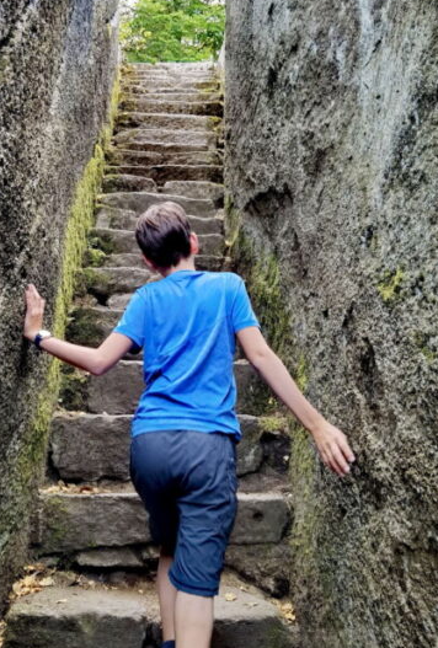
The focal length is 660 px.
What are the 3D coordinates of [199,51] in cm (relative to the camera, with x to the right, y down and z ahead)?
(-42, -584, 1407)

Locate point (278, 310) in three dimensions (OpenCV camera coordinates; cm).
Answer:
(32, -8, 361)

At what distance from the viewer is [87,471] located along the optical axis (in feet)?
10.8

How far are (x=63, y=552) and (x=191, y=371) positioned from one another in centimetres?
126

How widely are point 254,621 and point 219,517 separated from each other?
0.73m

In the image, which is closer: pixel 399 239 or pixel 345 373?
pixel 399 239

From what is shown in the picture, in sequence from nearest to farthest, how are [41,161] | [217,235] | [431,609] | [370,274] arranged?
[431,609] < [370,274] < [41,161] < [217,235]

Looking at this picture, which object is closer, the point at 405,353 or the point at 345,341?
the point at 405,353

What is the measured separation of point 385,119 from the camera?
2244mm

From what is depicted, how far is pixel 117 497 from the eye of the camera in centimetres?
306

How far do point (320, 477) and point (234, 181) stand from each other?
279 cm

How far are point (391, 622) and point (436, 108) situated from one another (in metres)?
1.48

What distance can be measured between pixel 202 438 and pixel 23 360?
3.11 feet

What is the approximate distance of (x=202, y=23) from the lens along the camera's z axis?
1348 cm

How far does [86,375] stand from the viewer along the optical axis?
12.2ft

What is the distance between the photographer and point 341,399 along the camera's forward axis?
2.53 m

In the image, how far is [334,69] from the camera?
2851 millimetres

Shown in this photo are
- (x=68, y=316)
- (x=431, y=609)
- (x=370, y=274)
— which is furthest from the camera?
(x=68, y=316)

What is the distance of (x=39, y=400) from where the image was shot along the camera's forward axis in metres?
3.12

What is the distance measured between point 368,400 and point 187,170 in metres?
3.99

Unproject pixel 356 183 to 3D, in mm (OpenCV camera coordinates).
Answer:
(507, -524, 2497)

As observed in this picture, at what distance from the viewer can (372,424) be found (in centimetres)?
221

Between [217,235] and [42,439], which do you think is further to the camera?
[217,235]
